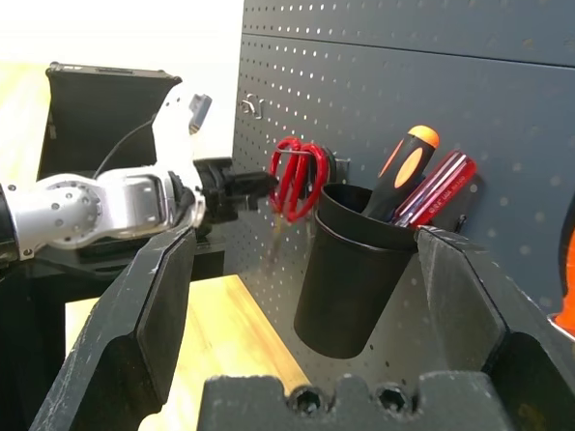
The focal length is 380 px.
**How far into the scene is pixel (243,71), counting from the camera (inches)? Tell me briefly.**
Roughly 24.0 inches from the viewpoint.

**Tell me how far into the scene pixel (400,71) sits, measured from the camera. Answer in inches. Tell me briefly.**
Roughly 12.8 inches from the viewpoint.

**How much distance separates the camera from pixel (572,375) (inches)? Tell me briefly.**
Depth: 2.6 inches.

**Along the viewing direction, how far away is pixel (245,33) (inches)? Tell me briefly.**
Roughly 23.1 inches from the viewpoint.

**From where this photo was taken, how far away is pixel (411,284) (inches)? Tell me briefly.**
Maybe 13.4 inches.

